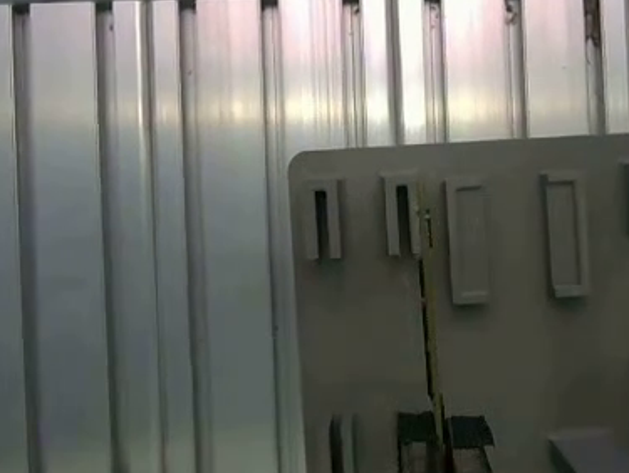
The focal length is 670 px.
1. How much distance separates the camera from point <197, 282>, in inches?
13.1 inches or so.
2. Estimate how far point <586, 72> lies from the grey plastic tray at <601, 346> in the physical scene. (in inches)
Best guess: 5.3 inches.
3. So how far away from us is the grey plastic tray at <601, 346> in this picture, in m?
Roughly 0.308 metres.
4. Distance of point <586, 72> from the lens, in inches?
12.2 inches or so.
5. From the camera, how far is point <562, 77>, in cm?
31.0 centimetres.
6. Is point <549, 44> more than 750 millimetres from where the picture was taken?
No
